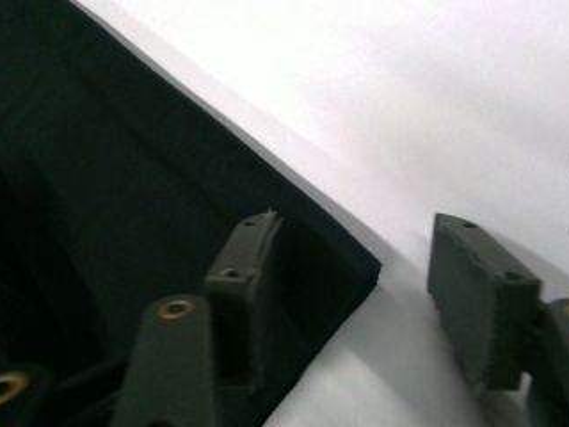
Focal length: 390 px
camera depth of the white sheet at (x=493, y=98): 117 millimeters
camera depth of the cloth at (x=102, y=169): 160 millimeters
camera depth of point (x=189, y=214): 128 millimeters
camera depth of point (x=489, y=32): 125 millimeters
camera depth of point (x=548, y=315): 60 millimeters
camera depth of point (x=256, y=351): 71 millimeters
